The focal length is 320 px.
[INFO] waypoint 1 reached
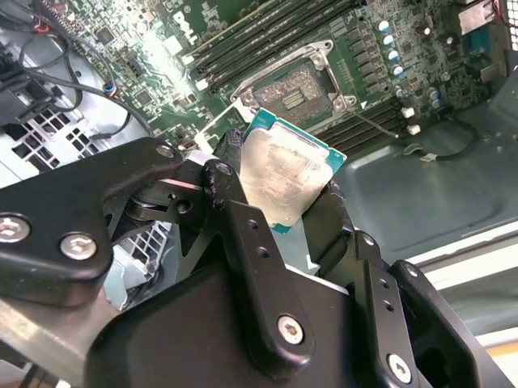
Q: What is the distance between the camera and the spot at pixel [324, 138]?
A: 32 cm
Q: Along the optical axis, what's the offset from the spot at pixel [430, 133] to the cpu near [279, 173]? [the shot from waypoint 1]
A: -17 cm
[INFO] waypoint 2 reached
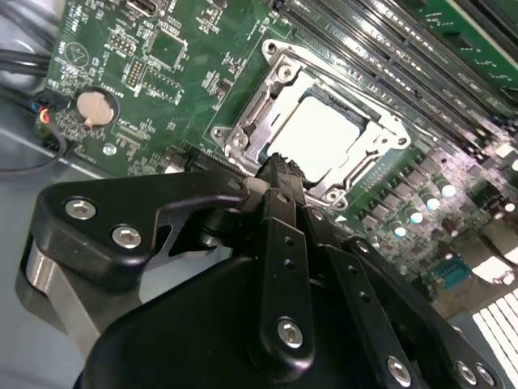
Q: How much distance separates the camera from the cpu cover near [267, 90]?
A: 17 cm
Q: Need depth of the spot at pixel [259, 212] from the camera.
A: 11 cm
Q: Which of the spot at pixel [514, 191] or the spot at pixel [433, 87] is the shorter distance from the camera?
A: the spot at pixel [433, 87]
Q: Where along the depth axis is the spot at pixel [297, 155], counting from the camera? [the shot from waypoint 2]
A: 19 cm
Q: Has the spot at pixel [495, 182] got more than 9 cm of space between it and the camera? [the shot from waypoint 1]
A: yes
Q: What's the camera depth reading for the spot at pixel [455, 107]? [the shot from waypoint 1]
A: 30 cm
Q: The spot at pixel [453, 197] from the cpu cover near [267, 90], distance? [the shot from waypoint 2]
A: 14 cm
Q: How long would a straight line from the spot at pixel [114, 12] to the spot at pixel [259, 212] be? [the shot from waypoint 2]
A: 13 cm
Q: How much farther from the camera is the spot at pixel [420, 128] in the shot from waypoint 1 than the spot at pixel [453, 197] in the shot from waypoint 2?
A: 9 cm
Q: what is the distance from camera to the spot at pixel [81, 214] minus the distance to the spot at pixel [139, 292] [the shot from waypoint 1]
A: -27 cm
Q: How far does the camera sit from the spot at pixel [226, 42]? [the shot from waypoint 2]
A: 16 cm
